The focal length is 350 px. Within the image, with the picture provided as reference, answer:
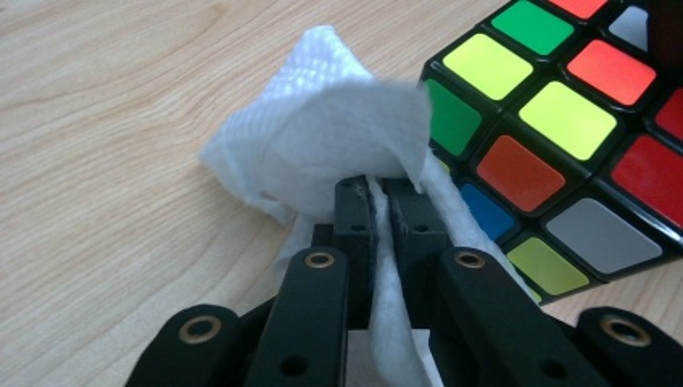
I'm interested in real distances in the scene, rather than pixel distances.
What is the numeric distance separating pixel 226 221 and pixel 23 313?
0.06 metres

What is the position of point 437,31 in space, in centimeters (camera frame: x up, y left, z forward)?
(7.5, -4.5, 16.1)

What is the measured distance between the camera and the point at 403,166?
8.4cm

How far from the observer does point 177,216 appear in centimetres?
11.1

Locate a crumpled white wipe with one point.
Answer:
[322,121]

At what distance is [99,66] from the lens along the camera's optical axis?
140mm

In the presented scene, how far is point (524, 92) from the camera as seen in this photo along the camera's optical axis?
0.224 ft

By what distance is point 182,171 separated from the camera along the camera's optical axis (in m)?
0.12

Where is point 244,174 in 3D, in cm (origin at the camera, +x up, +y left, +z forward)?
(0.5, 2.7, 9.8)

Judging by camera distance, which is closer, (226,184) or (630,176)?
(630,176)

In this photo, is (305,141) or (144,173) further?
(144,173)

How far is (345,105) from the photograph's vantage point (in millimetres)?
79

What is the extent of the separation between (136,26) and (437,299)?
0.17 metres

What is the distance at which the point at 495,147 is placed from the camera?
7.2 centimetres

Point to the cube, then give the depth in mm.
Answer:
(562, 137), 64 mm

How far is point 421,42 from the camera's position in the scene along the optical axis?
0.16 meters

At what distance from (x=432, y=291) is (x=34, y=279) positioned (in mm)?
111

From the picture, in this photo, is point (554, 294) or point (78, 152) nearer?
point (554, 294)
